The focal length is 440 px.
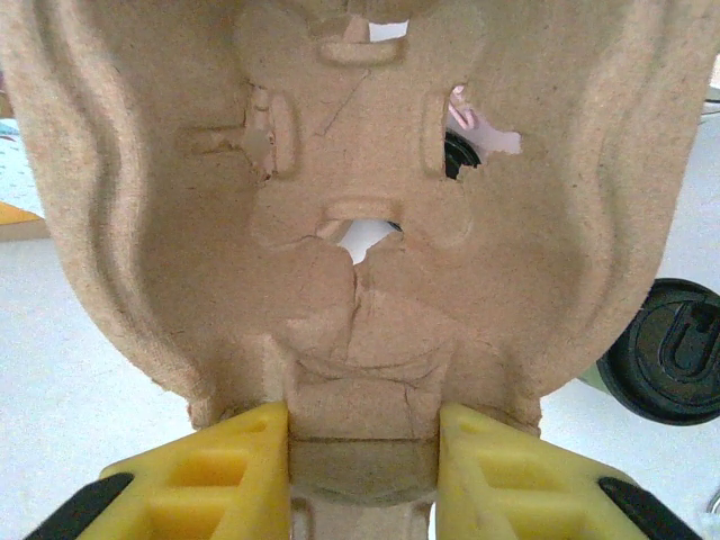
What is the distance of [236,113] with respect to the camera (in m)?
0.100

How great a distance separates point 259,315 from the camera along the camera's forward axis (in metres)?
0.098

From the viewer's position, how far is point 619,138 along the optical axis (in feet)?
0.227

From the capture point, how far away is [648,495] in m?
0.060

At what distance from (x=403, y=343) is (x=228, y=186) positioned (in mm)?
53

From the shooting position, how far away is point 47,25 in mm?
63

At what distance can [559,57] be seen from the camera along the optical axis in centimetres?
7.5

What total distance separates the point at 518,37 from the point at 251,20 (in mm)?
55

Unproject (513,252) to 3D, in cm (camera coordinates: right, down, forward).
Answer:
(3.4, -0.4, 9.6)

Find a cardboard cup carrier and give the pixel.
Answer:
[360,225]

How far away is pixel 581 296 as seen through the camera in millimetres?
80

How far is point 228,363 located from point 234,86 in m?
0.061

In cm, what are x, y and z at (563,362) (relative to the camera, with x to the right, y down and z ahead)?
(3.9, 1.8, 8.4)

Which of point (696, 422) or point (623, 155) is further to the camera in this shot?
point (696, 422)

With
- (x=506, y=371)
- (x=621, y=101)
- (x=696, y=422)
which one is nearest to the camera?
(x=621, y=101)

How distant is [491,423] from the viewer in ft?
0.266

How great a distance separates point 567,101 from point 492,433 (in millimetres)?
58

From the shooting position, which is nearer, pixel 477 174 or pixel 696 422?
pixel 477 174
